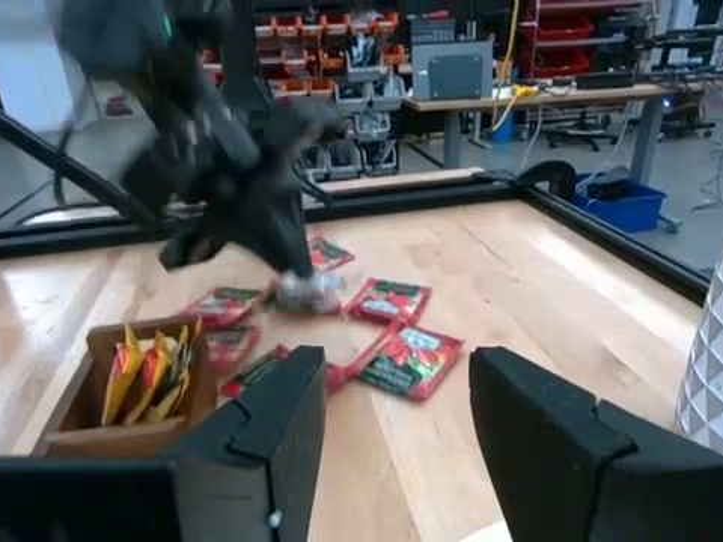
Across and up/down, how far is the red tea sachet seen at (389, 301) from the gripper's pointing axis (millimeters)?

24 to the right and 127 down

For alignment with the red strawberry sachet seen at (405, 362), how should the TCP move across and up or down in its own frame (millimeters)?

30 to the right and 135 down

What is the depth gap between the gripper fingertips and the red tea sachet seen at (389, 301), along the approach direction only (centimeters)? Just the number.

31.3

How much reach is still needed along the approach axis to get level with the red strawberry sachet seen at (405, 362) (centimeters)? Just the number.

22.1

